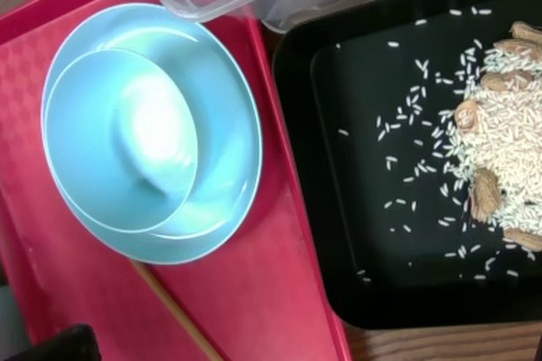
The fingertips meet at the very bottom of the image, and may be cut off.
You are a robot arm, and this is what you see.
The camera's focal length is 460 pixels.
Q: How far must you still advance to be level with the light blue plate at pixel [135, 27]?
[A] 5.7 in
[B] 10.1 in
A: [B] 10.1 in
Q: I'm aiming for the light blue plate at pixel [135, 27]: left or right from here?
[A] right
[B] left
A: [B] left
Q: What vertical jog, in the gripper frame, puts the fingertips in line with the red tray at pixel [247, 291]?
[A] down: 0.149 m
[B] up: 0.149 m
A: [A] down: 0.149 m
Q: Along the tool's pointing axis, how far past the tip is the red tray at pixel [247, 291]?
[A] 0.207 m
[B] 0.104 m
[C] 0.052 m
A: [A] 0.207 m
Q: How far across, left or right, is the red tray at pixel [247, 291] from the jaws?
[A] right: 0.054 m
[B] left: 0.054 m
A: [B] left: 0.054 m
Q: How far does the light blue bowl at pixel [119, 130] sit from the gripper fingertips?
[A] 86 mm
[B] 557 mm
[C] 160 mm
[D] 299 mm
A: [D] 299 mm
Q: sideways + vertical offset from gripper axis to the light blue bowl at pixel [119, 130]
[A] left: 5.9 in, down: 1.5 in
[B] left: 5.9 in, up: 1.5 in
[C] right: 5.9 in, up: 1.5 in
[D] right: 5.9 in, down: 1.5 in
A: [A] left: 5.9 in, down: 1.5 in
